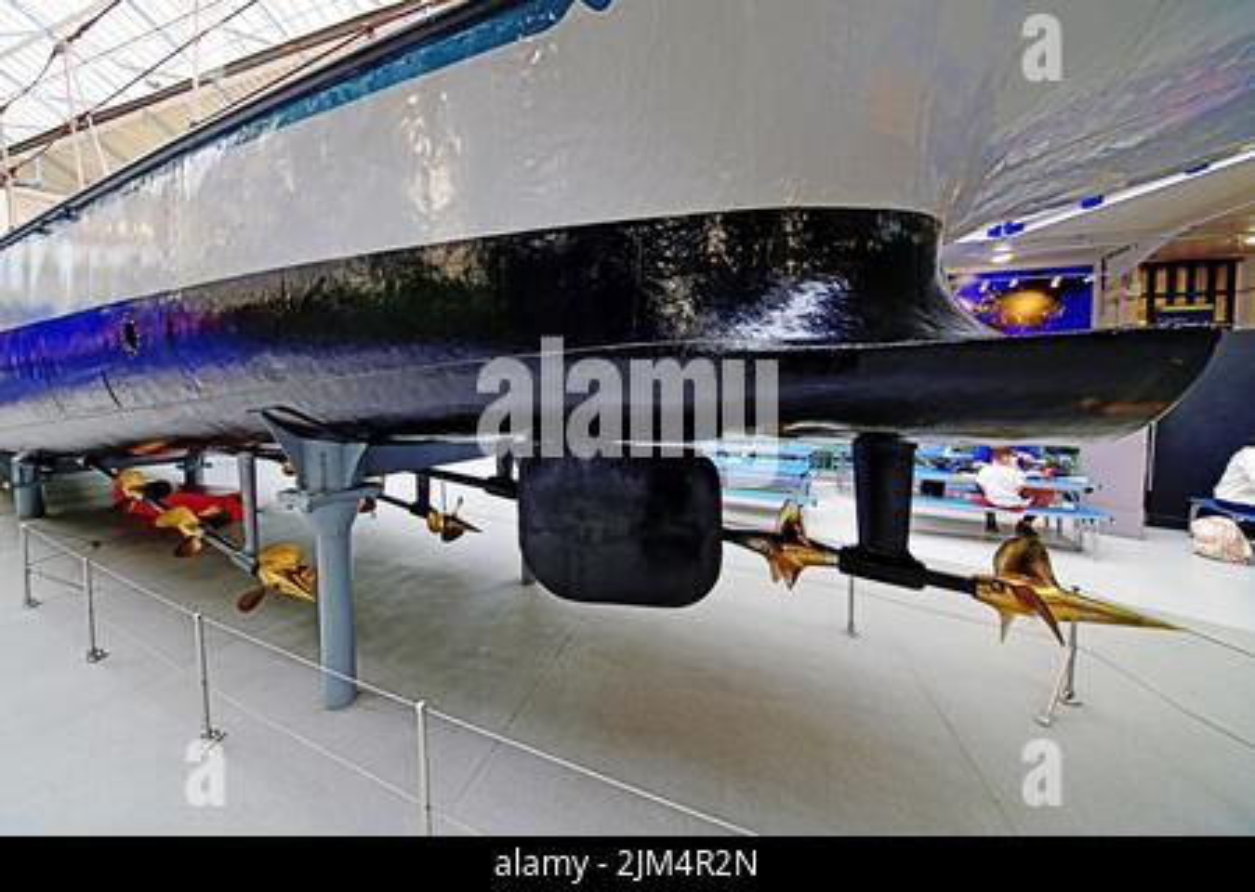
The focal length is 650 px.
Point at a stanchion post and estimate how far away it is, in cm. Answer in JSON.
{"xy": [422, 770], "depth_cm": 223.1}
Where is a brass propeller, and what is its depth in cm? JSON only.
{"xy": [1044, 592], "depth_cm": 252.7}
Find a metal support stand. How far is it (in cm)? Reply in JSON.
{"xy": [336, 517], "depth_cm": 313.7}
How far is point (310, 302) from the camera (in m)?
2.392
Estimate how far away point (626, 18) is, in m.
1.844
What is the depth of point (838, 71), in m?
1.726
